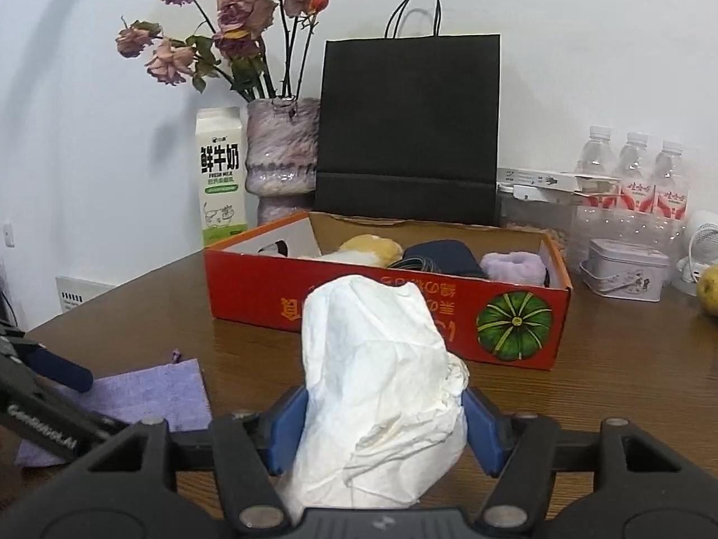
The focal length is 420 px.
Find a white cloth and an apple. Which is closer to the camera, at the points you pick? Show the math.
White cloth: at (385, 430), depth ~ 12.1 cm
Apple: at (717, 281), depth ~ 40.4 cm
Depths: 12.1 < 40.4
Closer: white cloth
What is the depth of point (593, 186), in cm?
45.0
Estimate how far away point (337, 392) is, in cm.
13.2
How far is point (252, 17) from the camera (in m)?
0.431
